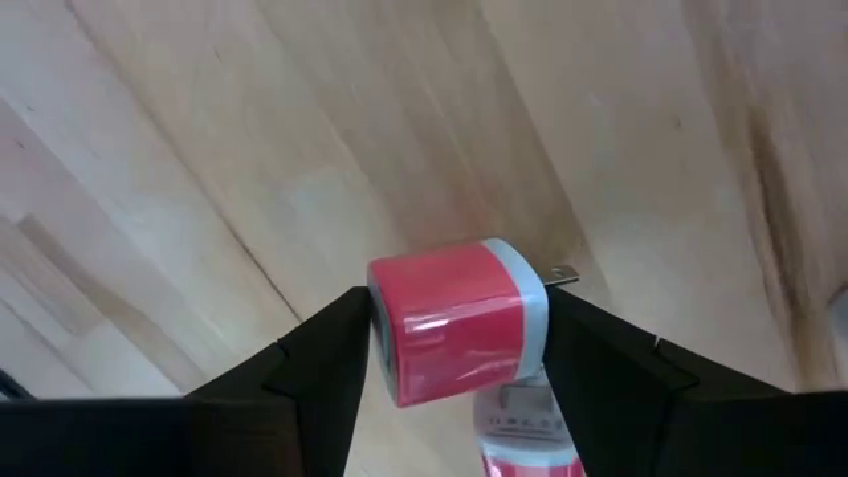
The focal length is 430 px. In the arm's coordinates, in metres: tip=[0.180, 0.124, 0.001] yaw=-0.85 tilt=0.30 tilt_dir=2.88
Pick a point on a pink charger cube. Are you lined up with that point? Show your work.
Pink charger cube: pixel (456, 319)
Spot straight below the gripper: (463, 309)
Offset right in the image ≈ 0.001 m
Offset up in the image ≈ 0.014 m (as if seen from straight overhead; perspective puts the point's pixel below the landing spot)
Image right, in the arm's axes = (cos(yaw), sin(yaw)) = (cos(-0.85), sin(-0.85)) = (0.660, -0.751)
Image up, in the arm's axes = (-sin(yaw), cos(yaw)) = (0.751, 0.660)
Move = offset right · image right + offset up · image up = 0.001 · (0.660, -0.751) + 0.014 · (0.751, 0.660) = (0.011, 0.008) m
Goal = tip + move = (0.180, 0.124) + (0.011, 0.008) = (0.191, 0.132) m
Length of the move = √(0.011² + 0.008²) = 0.014 m
Lined up (within 0.02 m)? 0.014 < 0.02, so yes
